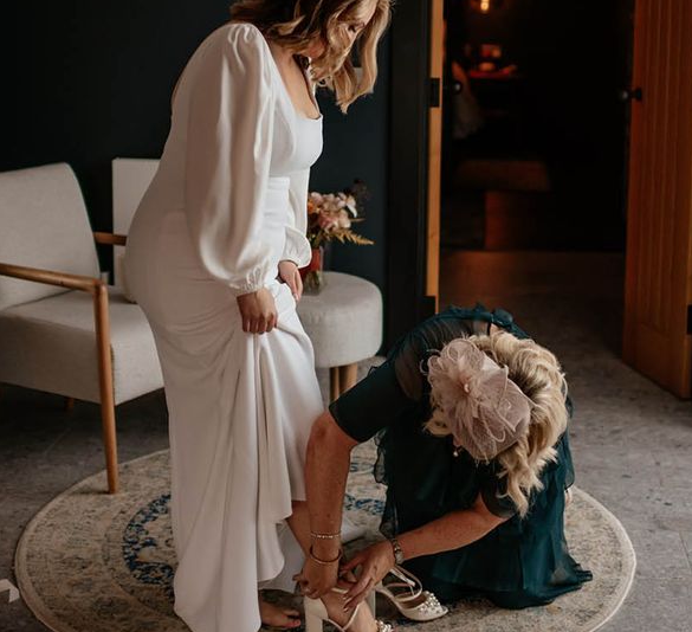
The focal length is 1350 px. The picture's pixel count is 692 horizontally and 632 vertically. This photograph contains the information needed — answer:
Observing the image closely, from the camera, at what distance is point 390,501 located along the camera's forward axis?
334 cm

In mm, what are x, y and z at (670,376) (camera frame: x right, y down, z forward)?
(1224, 230, 5070)

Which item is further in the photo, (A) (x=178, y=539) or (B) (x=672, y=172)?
(B) (x=672, y=172)

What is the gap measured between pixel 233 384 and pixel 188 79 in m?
0.64

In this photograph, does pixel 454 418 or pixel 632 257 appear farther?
pixel 632 257

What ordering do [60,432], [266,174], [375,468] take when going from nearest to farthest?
[266,174] → [375,468] → [60,432]

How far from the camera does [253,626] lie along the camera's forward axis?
290 cm

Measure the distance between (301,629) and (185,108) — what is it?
1222 mm

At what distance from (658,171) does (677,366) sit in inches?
30.3

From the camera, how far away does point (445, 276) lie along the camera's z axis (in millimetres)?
7272

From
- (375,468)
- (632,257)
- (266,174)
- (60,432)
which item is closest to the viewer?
(266,174)

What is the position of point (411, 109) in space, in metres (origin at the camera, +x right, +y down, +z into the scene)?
(0.25, -0.80, 5.25)

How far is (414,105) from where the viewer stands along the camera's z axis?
5.25 meters

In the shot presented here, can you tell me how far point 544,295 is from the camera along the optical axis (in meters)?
6.79

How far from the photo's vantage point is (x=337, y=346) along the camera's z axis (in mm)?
4519

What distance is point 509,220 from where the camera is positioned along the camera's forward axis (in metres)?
9.09

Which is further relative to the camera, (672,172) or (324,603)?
(672,172)

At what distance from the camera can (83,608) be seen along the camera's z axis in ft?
10.5

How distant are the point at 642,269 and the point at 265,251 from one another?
9.55 ft

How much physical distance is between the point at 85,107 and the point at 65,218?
2.60 feet

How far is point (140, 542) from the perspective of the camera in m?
3.60

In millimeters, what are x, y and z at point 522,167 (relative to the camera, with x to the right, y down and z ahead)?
(1459, -1229, 11141)

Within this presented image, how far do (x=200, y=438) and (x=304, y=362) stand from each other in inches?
11.3
